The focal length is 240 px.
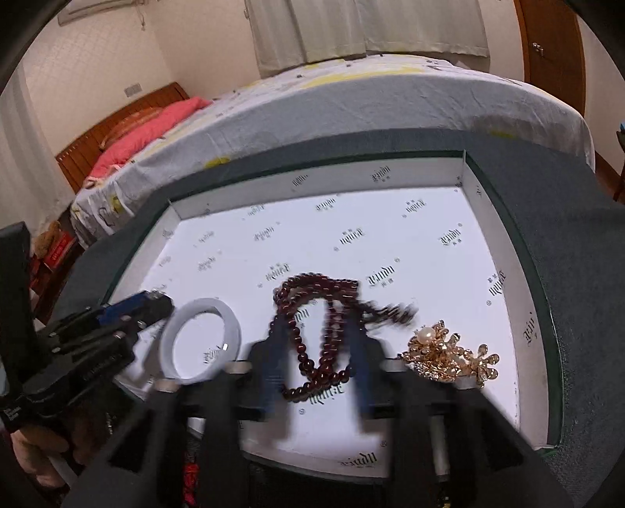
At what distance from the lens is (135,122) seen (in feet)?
2.951

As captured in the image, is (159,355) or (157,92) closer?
(159,355)

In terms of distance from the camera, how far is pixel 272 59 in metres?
1.243

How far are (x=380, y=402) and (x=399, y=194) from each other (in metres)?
0.167

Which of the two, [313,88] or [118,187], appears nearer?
[313,88]

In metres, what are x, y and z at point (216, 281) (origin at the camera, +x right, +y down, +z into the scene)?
(-0.079, 0.016, 0.179)

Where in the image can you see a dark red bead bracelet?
[312, 367]

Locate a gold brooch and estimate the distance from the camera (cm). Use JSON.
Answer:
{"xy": [441, 351], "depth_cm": 9.7}

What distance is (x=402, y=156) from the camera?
0.174 m

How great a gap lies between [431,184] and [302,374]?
178mm

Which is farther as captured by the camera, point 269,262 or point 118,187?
point 118,187

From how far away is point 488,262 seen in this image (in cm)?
12.5

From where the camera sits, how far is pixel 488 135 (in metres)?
0.263

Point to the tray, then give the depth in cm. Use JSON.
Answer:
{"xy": [312, 187], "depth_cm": 21.2}

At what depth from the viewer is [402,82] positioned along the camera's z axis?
0.285m

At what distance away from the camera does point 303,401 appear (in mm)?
107

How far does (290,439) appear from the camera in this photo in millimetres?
94

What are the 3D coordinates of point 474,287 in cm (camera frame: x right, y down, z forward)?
(9.4, 1.5, 11.9)

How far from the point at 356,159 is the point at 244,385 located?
18.1 centimetres

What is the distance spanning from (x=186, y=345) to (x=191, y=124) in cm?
80.1
